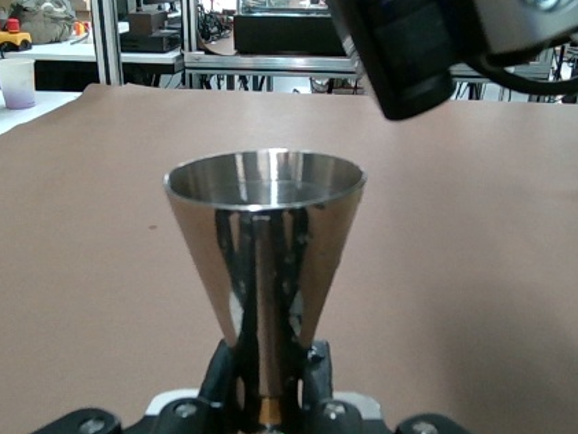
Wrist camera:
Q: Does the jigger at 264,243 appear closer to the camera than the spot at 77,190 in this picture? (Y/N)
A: Y
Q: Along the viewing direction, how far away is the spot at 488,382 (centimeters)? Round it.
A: Estimated at 34 centimeters.
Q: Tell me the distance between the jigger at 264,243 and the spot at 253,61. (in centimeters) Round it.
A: approx 166 centimeters
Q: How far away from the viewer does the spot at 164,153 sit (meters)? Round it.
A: Estimated at 0.76 meters.
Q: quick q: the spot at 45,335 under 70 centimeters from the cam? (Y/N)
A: Y
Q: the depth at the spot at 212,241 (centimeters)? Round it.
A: It's about 11 centimeters away.
